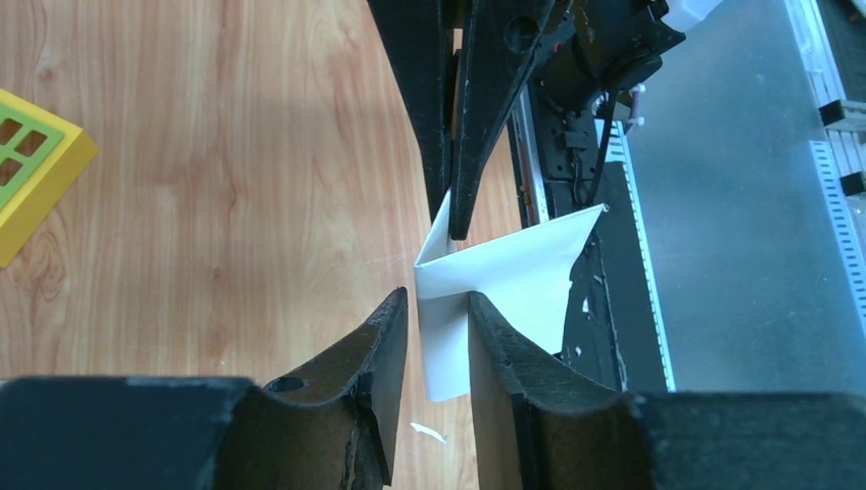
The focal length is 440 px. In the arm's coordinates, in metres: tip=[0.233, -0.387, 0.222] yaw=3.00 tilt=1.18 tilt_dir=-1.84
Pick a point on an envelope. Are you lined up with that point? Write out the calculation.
Envelope: at (515, 267)
Going straight down, the gripper lands at: (436, 300)
Gap right in the image ≈ 0.023 m
Gap up in the image ≈ 0.010 m
Image right, in the arm's axes = (cos(yaw), sin(yaw)) = (cos(3.00), sin(3.00)) = (-0.990, 0.141)
Image up, in the arm's axes = (-sin(yaw), cos(yaw)) = (-0.141, -0.990)
Move = gap right × image right + gap up × image up = 0.023 × (-0.990, 0.141) + 0.010 × (-0.141, -0.990) = (-0.024, -0.007) m
Target = tip + move = (0.233, -0.387) + (-0.024, -0.007) = (0.209, -0.394) m
Distance to move = √((-0.024)² + (-0.007)²) = 0.025 m
Lined up (within 0.02 m)? 0.025 ≥ 0.02, so no
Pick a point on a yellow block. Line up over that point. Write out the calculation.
Yellow block: at (55, 165)
Going straight down, the gripper lands at: (436, 300)
Gap right in the image ≈ -0.199 m
Gap up in the image ≈ 0.097 m
Image right, in the arm's axes = (cos(yaw), sin(yaw)) = (cos(3.00), sin(3.00)) = (-0.990, 0.141)
Image up, in the arm's axes = (-sin(yaw), cos(yaw)) = (-0.141, -0.990)
Move = gap right × image right + gap up × image up = -0.199 × (-0.990, 0.141) + 0.097 × (-0.141, -0.990) = (0.183, -0.124) m
Target = tip + move = (0.233, -0.387) + (0.183, -0.124) = (0.416, -0.511) m
Distance to move = √(0.183² + (-0.124)²) = 0.221 m
Lined up before moving (within 0.02 m)? 0.221 ≥ 0.02, so no
